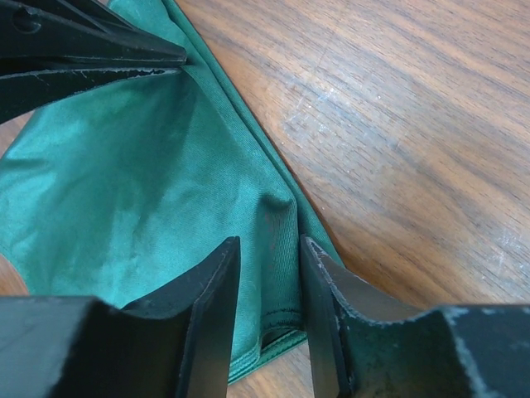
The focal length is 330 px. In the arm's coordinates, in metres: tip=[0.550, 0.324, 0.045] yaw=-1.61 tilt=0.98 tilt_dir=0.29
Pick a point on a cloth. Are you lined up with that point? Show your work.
Cloth: pixel (127, 177)
Where the gripper would land, going straight down: (281, 241)
Error right in the picture ~ -0.115 m
Error up in the picture ~ 0.038 m
Picture right, in the arm's axes = (cos(yaw), sin(yaw)) = (cos(-1.61), sin(-1.61)) = (-0.039, -0.999)
Picture up, in the arm's axes = (-sin(yaw), cos(yaw)) = (0.999, -0.039)
Move = error right * picture right + error up * picture up = -0.115 * (-0.039, -0.999) + 0.038 * (0.999, -0.039) = (0.042, 0.113) m
Goal = tip + move = (0.550, 0.324) + (0.042, 0.113) = (0.592, 0.437) m
Length of the move = sqrt(0.042**2 + 0.113**2) = 0.121 m
Lined up (within 0.02 m)? 0.121 >= 0.02, so no
